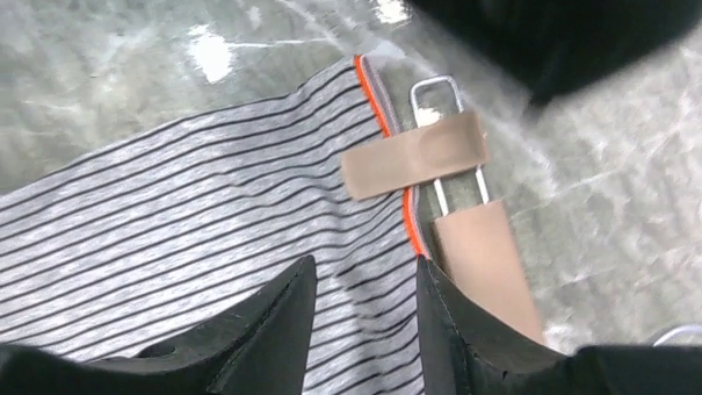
Which direction, right or left in the image, do you nudge the metal-sprung clip seen at <447, 80> to move it farther from the grey-and-white finely striped underwear seen at <140, 241>?
1: left
2: right
Answer: 2
Counting pixel columns from the left edge, does the grey-and-white finely striped underwear seen at <140, 241> sit in a lower-numbered column than the metal-sprung clip seen at <447, 80>?
1: yes
2: no
Answer: 1
